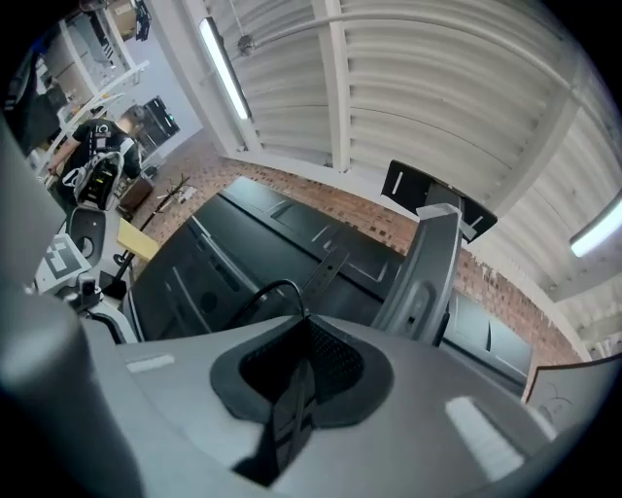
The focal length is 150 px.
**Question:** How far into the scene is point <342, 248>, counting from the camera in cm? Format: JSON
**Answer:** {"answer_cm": 29}

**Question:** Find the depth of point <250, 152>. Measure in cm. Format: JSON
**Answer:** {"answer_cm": 200}

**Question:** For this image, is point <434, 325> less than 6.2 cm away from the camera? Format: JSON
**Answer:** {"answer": false}

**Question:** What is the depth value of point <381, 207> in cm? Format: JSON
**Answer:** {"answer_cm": 112}

